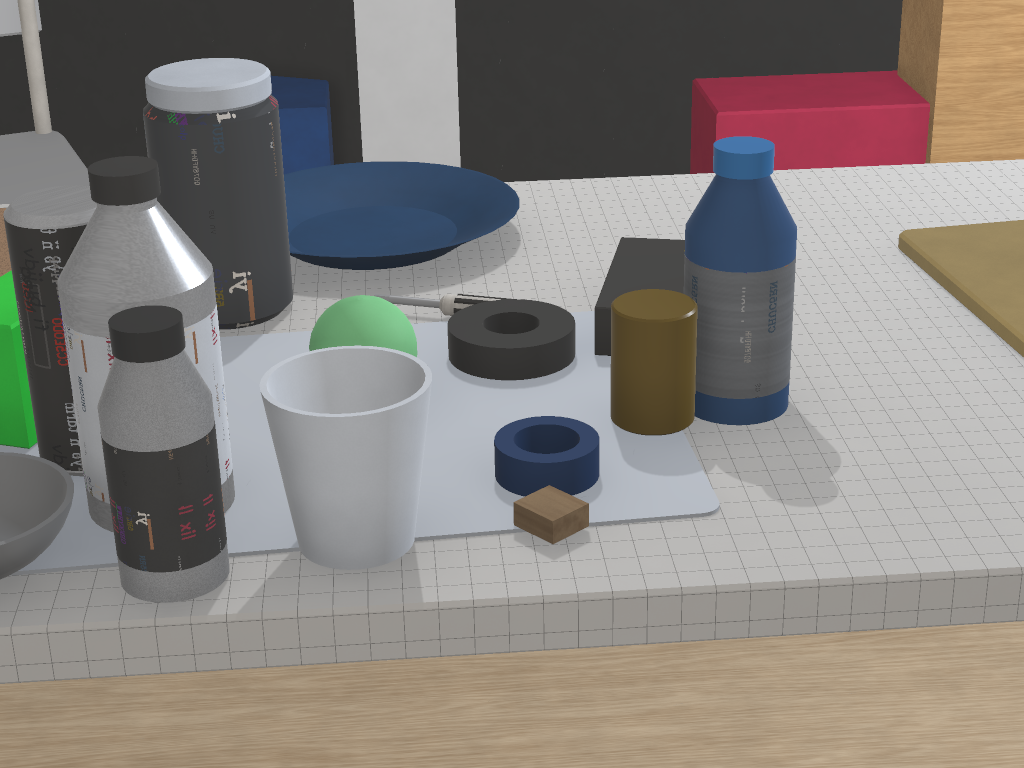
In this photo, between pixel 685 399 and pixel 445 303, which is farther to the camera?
pixel 445 303

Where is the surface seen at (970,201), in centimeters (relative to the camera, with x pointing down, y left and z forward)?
(-12.7, -31.9, 119.8)

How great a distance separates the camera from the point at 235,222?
98.3 cm

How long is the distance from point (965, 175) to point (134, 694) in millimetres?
1411

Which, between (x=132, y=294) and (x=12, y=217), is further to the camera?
(x=12, y=217)

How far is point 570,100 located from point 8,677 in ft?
9.678

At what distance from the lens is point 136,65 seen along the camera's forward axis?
3.932 metres

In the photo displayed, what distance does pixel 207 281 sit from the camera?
2.502ft

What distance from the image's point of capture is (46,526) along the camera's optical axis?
736 mm

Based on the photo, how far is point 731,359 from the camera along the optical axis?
86.9 cm

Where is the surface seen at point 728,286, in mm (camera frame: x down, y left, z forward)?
(-48, -107, 853)

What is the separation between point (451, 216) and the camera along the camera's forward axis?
46.28 inches

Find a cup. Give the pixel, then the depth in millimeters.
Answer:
[351,454], 723 millimeters

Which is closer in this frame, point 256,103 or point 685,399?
point 685,399

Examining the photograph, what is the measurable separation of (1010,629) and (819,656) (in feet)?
0.905

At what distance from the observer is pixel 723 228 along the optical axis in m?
0.846

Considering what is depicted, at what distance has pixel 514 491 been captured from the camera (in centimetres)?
81.6

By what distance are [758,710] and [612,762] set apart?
0.712 ft
